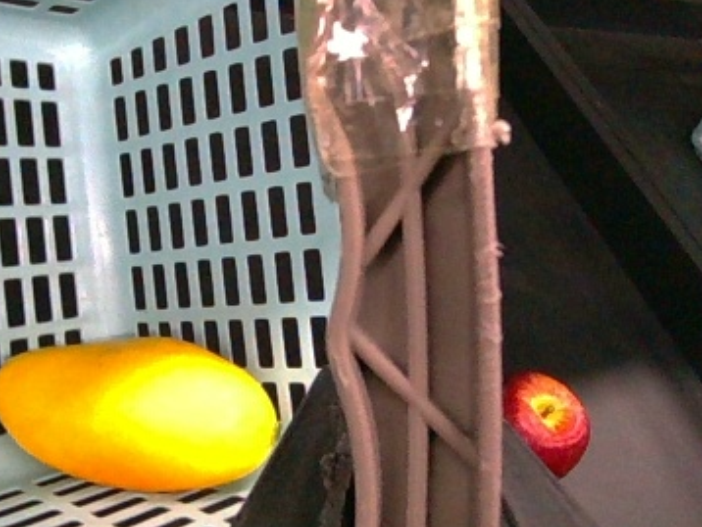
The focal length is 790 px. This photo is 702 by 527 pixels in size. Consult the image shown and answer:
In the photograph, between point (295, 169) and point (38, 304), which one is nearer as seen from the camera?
point (295, 169)

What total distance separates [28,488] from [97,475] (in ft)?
0.12

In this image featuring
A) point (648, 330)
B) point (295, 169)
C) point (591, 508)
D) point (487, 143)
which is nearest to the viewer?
point (487, 143)

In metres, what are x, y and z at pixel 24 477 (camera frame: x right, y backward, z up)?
(-0.136, -0.320, -0.089)

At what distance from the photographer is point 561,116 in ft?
2.87

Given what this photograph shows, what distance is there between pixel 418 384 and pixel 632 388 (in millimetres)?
713

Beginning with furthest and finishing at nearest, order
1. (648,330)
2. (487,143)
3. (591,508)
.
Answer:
1. (648,330)
2. (591,508)
3. (487,143)

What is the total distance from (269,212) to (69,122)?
0.394 feet

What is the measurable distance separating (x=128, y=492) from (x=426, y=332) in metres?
0.27

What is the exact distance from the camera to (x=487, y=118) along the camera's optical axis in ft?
0.23

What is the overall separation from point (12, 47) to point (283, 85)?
0.452 feet

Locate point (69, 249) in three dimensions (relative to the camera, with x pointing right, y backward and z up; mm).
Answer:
(-129, -353, 6)

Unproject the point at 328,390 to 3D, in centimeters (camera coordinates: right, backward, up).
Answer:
(-0.3, -8.7, -1.4)

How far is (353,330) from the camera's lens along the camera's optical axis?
0.07 m

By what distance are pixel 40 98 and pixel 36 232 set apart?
6.1cm

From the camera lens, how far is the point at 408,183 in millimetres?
70

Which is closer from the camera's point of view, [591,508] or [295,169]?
[295,169]

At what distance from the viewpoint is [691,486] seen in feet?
2.24

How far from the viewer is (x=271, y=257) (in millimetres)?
307

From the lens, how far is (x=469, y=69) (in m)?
0.07

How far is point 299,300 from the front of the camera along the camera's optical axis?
0.30 metres

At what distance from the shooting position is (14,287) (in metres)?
0.34
